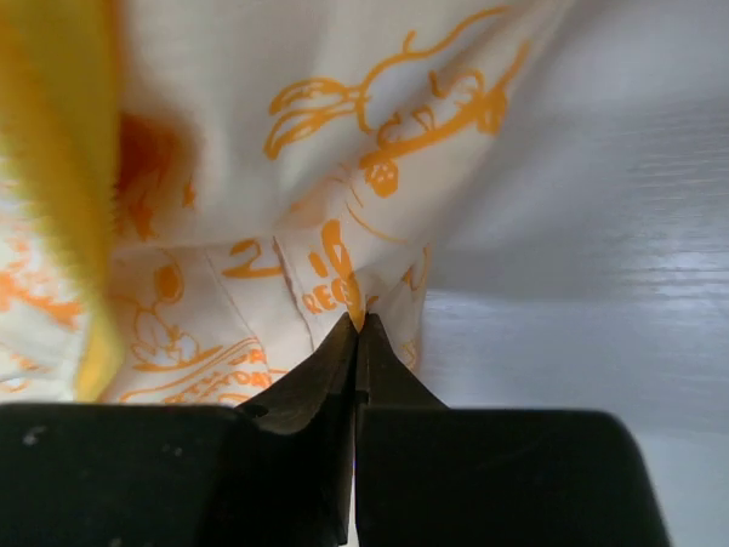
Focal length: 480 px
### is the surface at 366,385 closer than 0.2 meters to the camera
yep

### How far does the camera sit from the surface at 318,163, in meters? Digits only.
0.132

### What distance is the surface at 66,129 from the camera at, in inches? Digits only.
4.9

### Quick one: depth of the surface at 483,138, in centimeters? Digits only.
12.5

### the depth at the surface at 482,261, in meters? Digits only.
0.149

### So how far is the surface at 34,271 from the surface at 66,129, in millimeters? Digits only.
58

